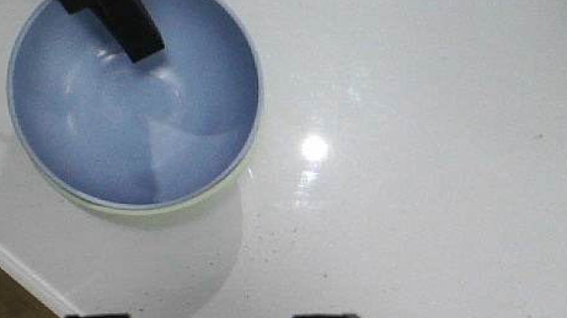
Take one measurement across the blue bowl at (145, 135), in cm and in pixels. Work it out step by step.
Physical size ~ 13.5 cm
Edges: (20, 137), (253, 51)
Size in pixels = sqrt((253 - 20)**2 + (137 - 51)**2) = 248 px
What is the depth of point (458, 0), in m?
0.44
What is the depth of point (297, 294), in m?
0.34
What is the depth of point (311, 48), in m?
0.43
